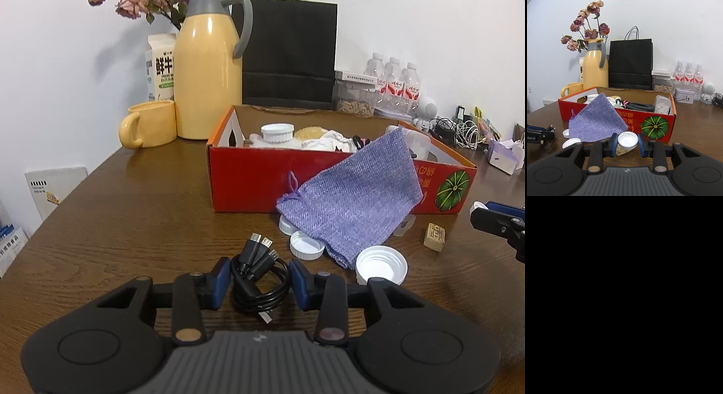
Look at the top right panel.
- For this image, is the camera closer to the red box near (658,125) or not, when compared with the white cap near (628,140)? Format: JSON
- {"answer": false}
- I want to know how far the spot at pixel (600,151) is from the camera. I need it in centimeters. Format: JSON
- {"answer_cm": 7.5}
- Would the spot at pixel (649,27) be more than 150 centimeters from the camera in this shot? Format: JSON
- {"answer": false}
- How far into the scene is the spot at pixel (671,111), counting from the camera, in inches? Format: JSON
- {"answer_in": 10.5}
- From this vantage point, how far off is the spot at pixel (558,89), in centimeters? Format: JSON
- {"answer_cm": 99.0}
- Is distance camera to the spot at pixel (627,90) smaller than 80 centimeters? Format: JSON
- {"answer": true}
